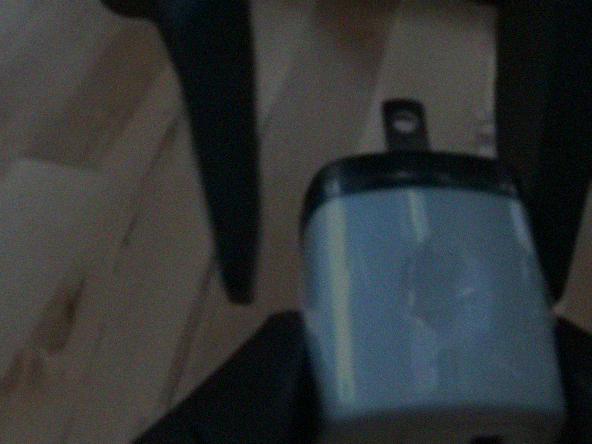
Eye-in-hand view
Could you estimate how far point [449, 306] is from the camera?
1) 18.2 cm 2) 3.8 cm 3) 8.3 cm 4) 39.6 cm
3)
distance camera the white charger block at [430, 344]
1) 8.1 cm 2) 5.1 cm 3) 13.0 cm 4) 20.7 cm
1)
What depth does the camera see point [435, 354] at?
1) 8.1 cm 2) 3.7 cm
1)
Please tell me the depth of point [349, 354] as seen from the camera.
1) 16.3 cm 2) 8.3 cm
2)
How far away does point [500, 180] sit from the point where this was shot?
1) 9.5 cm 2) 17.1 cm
1)
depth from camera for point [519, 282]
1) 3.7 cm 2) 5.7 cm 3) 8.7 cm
3)
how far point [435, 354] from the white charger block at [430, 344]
0.1 cm
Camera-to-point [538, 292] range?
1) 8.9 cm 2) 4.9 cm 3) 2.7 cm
1)
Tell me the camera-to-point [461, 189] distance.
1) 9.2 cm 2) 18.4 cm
1)
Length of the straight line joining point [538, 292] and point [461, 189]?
1.5 cm
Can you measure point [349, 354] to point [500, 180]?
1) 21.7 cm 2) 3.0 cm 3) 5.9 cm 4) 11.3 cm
2)
